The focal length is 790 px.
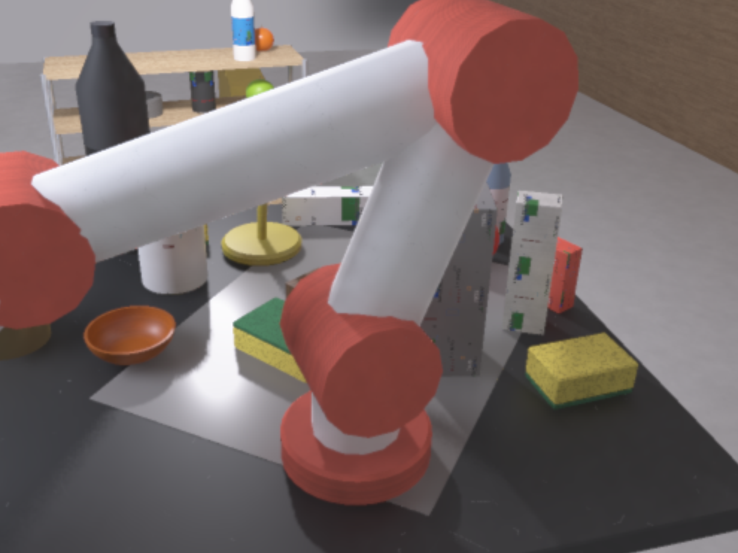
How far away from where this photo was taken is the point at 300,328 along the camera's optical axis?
0.688m

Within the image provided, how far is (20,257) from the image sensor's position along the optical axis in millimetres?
610

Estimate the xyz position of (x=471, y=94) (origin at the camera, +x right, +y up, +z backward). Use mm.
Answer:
(74, 130, -561)

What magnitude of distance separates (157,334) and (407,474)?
369 millimetres

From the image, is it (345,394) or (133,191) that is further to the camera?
(345,394)

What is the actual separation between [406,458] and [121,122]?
59.3 cm

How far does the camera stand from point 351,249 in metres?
0.662

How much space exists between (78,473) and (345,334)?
0.982ft

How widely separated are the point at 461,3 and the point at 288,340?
0.325 metres

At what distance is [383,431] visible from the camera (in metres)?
0.685

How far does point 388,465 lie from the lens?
2.303ft

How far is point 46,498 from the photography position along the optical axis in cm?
70.8

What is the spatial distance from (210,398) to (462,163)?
1.292ft

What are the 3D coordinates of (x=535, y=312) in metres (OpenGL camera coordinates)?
(0.199, -0.043, -0.939)

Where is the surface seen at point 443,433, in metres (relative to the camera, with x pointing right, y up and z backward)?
(0.075, -0.157, -0.794)

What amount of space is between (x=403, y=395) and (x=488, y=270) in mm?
198

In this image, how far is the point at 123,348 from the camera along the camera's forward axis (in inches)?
35.58

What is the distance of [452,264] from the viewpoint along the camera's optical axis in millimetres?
807

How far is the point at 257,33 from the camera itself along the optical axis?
2179 millimetres
